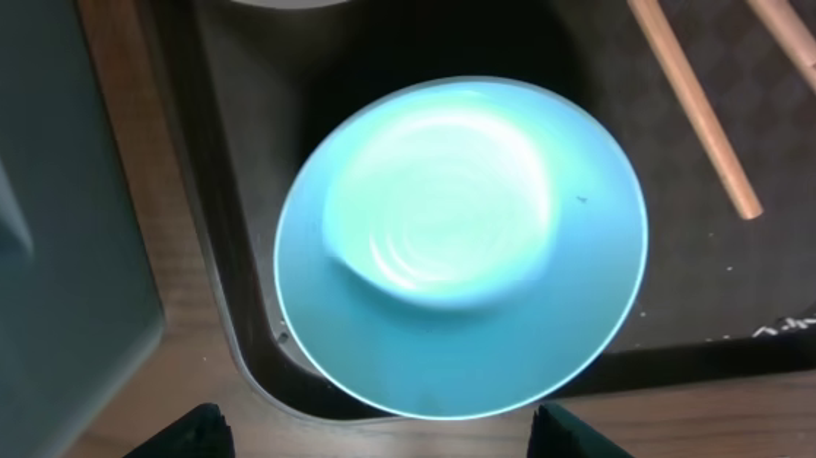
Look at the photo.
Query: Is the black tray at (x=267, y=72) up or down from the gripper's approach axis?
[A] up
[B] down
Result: [A]
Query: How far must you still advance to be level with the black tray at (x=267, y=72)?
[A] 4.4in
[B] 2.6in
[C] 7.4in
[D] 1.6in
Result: [A]
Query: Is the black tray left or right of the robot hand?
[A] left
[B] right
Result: [A]
